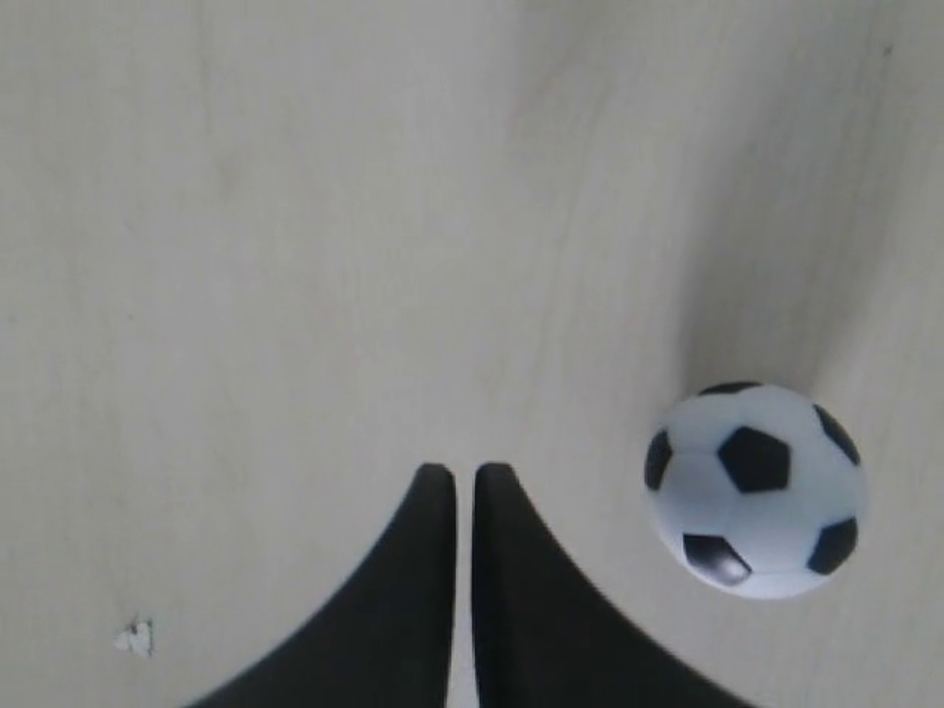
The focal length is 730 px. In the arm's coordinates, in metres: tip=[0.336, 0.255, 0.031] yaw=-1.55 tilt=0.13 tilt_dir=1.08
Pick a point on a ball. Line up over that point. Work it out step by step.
Ball: pixel (755, 480)
Spot straight below the gripper: (482, 431)
Error right in the image ≈ 0.045 m
Error up in the image ≈ 0.011 m (measured in the arm's xy plane; from this camera angle, the point appears below the landing spot)
Image right, in the arm's axes = (cos(yaw), sin(yaw)) = (cos(-1.55), sin(-1.55)) = (0.021, -1.000)
Image up, in the arm's axes = (-sin(yaw), cos(yaw)) = (1.000, 0.021)
Move = error right × image right + error up × image up = 0.045 × (0.021, -1.000) + 0.011 × (1.000, 0.021) = (0.012, -0.045) m
Target = tip + move = (0.336, 0.255) + (0.012, -0.045) = (0.348, 0.210) m
Distance to move = √(0.012² + (-0.045)²) = 0.047 m
Lined up before moving (within 0.02 m)? 0.047 ≥ 0.02, so no
